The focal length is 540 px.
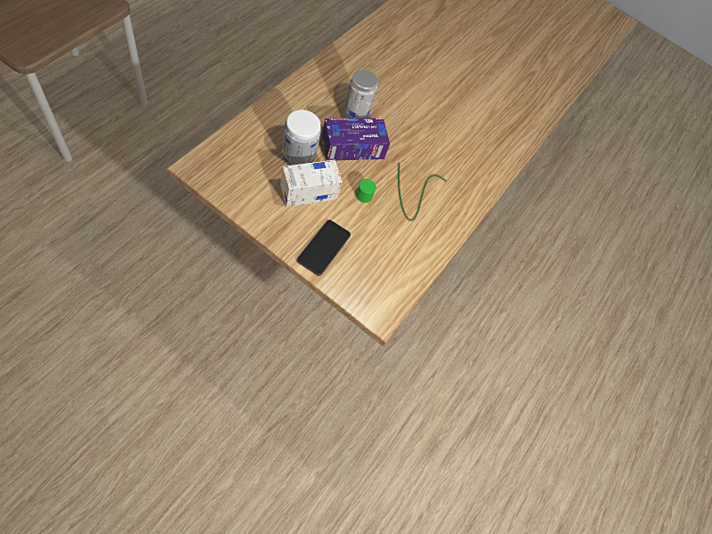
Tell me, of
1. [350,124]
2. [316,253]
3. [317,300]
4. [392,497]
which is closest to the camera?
[316,253]

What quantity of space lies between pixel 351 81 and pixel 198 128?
1036 millimetres

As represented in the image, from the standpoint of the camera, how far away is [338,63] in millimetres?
1580

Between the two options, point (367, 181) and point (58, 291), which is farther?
point (58, 291)

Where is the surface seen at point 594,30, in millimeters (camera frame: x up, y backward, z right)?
(830, -1893, 840)

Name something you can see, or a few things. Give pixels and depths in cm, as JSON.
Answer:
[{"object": "phone", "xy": [323, 247], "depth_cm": 128.8}, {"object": "box", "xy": [355, 139], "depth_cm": 138.1}, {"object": "cylinder", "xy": [366, 190], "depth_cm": 134.1}, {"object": "jar", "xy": [301, 137], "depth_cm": 128.6}]

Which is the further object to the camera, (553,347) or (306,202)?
(553,347)

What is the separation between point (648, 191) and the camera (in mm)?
2525

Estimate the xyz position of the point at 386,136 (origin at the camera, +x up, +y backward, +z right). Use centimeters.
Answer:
(34.0, -140.6, 8.0)

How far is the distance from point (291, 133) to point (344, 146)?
0.500ft

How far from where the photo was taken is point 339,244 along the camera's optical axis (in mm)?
1301

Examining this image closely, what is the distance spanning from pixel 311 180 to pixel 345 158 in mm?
179

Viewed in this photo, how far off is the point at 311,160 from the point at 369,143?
157 millimetres

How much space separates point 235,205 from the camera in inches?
51.29

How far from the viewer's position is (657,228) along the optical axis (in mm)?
2434

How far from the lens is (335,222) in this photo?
1.326m

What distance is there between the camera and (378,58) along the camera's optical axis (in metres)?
1.622

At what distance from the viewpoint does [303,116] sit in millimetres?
1308
